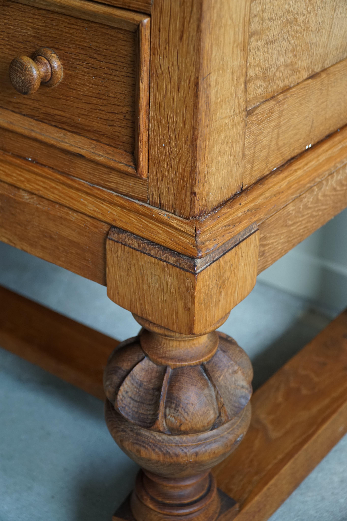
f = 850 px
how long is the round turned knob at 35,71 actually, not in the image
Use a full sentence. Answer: The overall length of the round turned knob at 35,71 works out to 37 mm.
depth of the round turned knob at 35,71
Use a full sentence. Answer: Measured from the camera, the round turned knob at 35,71 is 585 mm away.
